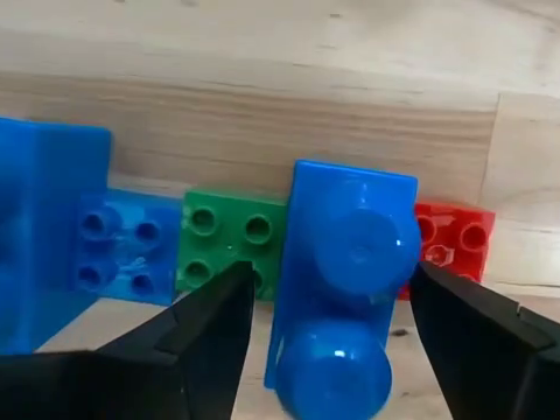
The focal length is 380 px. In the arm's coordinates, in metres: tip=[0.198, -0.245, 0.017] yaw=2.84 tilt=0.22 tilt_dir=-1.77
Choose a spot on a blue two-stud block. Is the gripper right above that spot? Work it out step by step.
Blue two-stud block: pixel (347, 274)
Where the gripper would land: (336, 276)
Gap right in the picture ≈ 0.001 m
Gap up in the picture ≈ 0.008 m
Picture right, in the arm's axes = (cos(yaw), sin(yaw)) = (cos(2.84), sin(2.84)) = (-0.955, 0.297)
Picture up, in the arm's axes = (-sin(yaw), cos(yaw)) = (-0.297, -0.955)
Move = gap right × picture right + gap up × picture up = 0.001 × (-0.955, 0.297) + 0.008 × (-0.297, -0.955) = (-0.003, -0.007) m
New position = tip + move = (0.198, -0.245) + (-0.003, -0.007) = (0.195, -0.252) m
Distance to move = √((-0.003)² + (-0.007)²) = 0.008 m
Lined up (within 0.02 m)? 0.008 < 0.02, so yes
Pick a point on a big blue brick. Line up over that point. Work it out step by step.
Big blue brick: pixel (1, 244)
Where the gripper would land: (336, 276)
Gap right in the picture ≈ -0.084 m
Gap up in the picture ≈ 0.012 m
Picture right, in the arm's axes = (cos(yaw), sin(yaw)) = (cos(2.84), sin(2.84)) = (-0.955, 0.297)
Picture up, in the arm's axes = (-sin(yaw), cos(yaw)) = (-0.297, -0.955)
Move = gap right × picture right + gap up × picture up = -0.084 × (-0.955, 0.297) + 0.012 × (-0.297, -0.955) = (0.077, -0.036) m
New position = tip + move = (0.198, -0.245) + (0.077, -0.036) = (0.275, -0.281) m
Distance to move = √(0.077² + (-0.036)²) = 0.085 m
Already lined up (within 0.02 m)? 0.085 ≥ 0.02, so no
